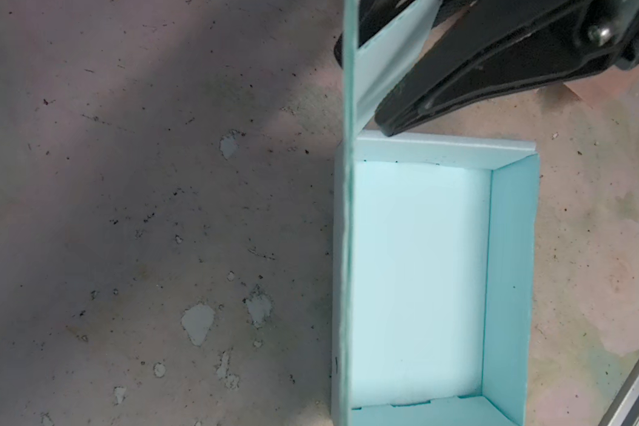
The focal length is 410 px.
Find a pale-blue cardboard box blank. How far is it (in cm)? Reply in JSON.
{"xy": [442, 194], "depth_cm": 24.8}
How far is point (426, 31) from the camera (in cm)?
14.0
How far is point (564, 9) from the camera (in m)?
0.100
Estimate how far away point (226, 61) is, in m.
0.255
